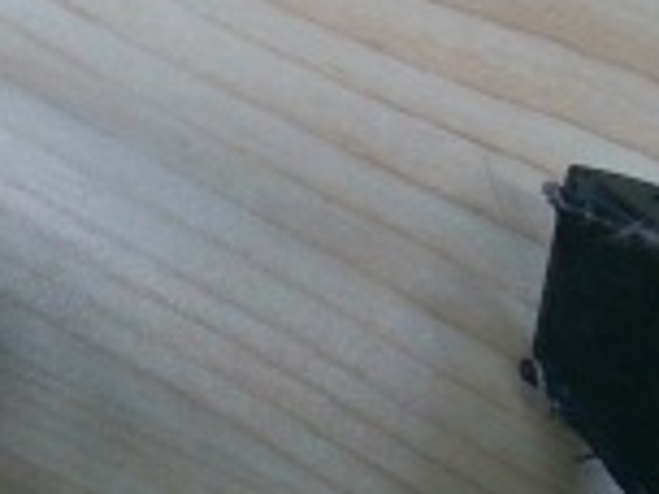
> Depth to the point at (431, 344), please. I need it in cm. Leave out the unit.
11.0
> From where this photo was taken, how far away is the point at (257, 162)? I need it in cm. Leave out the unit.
11.5
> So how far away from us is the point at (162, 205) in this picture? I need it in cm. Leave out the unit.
11.1
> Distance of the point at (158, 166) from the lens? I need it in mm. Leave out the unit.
113
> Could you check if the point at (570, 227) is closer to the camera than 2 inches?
No
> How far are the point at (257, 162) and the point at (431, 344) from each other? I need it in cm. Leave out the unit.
2.9
